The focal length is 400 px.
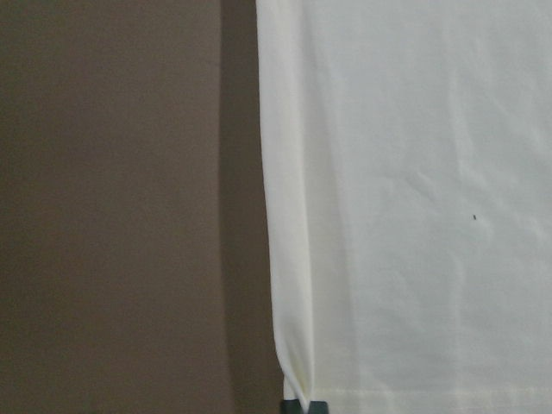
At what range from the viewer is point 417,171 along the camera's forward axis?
206 millimetres

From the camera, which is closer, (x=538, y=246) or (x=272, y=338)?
(x=272, y=338)

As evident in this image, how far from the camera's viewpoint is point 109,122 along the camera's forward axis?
18.6 cm

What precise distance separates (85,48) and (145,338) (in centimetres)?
13.7

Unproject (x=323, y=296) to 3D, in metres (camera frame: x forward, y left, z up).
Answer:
(0.187, -0.022, -0.041)

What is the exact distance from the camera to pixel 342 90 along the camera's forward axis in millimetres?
207

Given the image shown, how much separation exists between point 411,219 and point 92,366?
16.0 centimetres

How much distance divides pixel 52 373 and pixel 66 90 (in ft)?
0.407

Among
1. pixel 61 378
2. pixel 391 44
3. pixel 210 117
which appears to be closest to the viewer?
pixel 61 378

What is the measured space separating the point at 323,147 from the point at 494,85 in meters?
0.106

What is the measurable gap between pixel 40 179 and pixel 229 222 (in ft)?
0.279

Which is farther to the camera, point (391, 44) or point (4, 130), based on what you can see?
point (391, 44)

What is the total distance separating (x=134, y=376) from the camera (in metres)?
0.169

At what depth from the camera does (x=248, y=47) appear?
0.203 meters

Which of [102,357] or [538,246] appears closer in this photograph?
[102,357]

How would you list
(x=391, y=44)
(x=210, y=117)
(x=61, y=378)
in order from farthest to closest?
(x=391, y=44) > (x=210, y=117) > (x=61, y=378)

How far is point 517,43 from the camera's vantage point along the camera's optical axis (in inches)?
8.97

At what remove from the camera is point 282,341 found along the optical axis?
0.163 m

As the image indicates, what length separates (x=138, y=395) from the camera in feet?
0.553

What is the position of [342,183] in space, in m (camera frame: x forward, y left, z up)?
(0.198, -0.033, 0.013)

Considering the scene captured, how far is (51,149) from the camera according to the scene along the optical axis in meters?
0.180

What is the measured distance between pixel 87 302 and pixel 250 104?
0.117 meters

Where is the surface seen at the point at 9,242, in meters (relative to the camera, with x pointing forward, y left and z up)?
(0.171, 0.114, -0.014)
